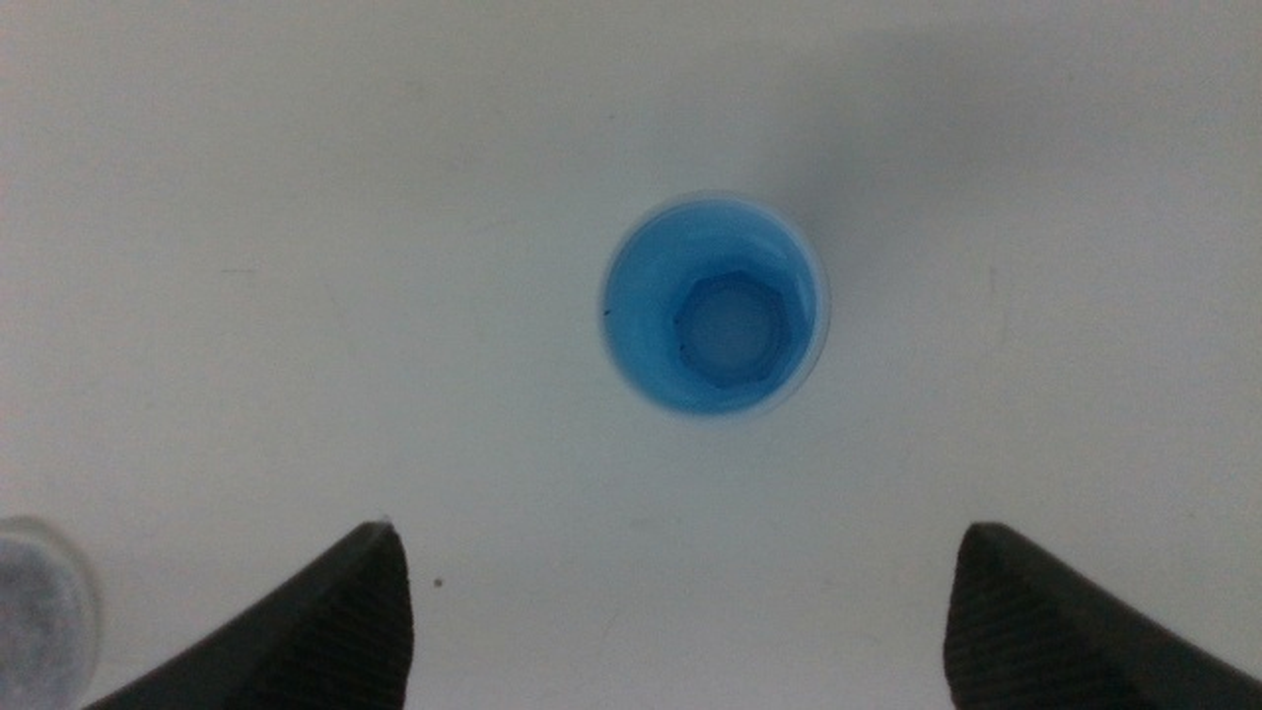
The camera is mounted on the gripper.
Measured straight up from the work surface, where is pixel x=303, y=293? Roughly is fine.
About 0 mm

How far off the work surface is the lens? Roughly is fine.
About 342 mm

